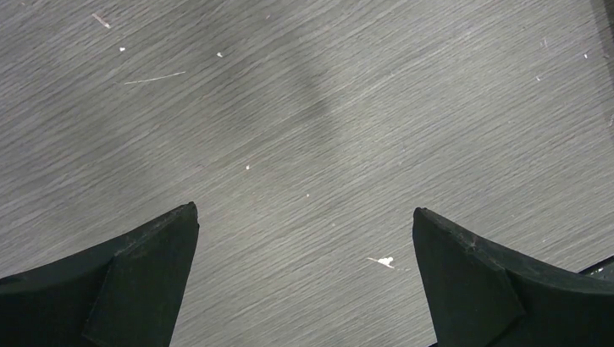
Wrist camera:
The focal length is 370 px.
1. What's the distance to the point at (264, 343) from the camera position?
295 mm
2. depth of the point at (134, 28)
210 mm
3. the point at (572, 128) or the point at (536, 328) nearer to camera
the point at (536, 328)
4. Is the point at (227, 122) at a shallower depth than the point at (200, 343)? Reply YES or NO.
YES
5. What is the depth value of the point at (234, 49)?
219 mm
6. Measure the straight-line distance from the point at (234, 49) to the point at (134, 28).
57 mm
